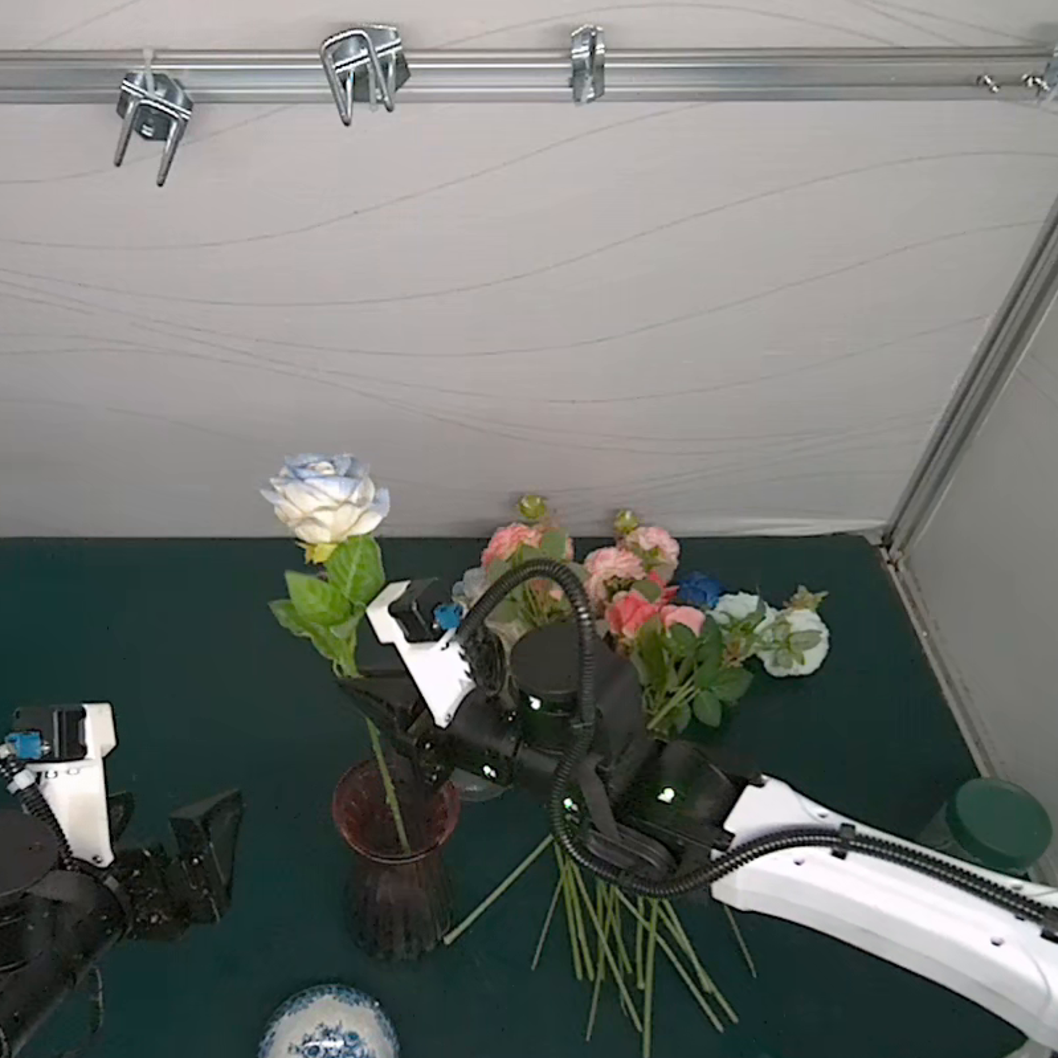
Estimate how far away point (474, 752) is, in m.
0.619
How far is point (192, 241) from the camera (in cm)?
97.1
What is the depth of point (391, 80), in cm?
75.2
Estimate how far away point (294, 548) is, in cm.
63.0
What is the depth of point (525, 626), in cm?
106.8
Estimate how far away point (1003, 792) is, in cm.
88.8
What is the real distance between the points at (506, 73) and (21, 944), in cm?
75.6
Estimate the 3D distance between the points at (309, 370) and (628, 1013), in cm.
74.3
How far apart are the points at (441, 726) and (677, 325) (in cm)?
61.8
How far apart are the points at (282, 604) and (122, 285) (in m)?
0.521
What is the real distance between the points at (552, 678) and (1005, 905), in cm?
24.4
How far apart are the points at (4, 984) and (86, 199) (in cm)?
76.7
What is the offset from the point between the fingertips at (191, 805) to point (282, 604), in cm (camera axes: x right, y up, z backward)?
5.8, 13.5, -2.3
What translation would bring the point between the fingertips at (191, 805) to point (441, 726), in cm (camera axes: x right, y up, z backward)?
16.6, 5.5, 1.7
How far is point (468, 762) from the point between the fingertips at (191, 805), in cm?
18.7
